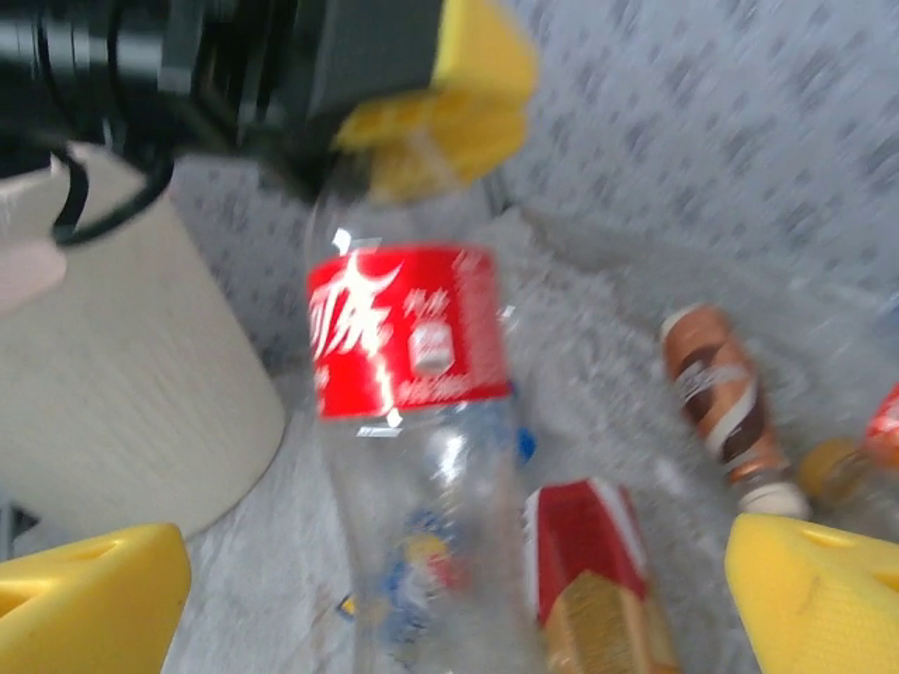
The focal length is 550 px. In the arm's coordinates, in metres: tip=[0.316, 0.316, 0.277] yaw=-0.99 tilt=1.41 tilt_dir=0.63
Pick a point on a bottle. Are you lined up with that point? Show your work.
Bottle: pixel (401, 332)
Going straight down, the gripper lands: below the image
Offset right in the image: about -0.015 m
Offset up in the image: about 0.071 m
Image right, in the arm's axes = (cos(yaw), sin(yaw)) = (cos(-0.99), sin(-0.99)) = (0.549, -0.836)
Image up, in the arm's axes = (-sin(yaw), cos(yaw)) = (0.836, 0.549)
Move = offset right * image right + offset up * image up = -0.015 * (0.549, -0.836) + 0.071 * (0.836, 0.549) = (0.051, 0.052) m
Goal = tip + move = (0.316, 0.316) + (0.051, 0.052) = (0.367, 0.368) m
Length of the move = sqrt(0.051^2 + 0.052^2) = 0.073 m
Lined up (within 0.02 m)? 0.073 >= 0.02, so no
